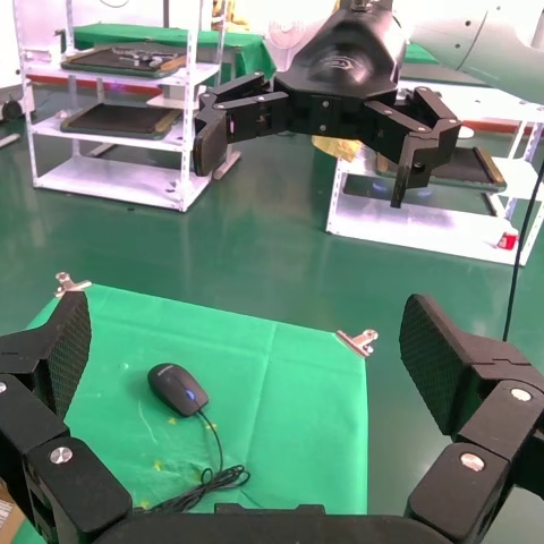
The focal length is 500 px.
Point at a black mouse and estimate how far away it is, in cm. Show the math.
Location: (172, 382)
Endpoints: (155, 367), (198, 410)
Size in pixels = √((198 - 155)² + (410 - 367)²) = 61 px
Real size ≈ 9.4 cm
Distance from the camera = focal length · real size / size in pixels = 500 · 9.4 / 61 = 77.0 cm
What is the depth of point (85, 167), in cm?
296.5
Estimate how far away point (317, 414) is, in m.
0.74
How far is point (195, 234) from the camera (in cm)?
239.1
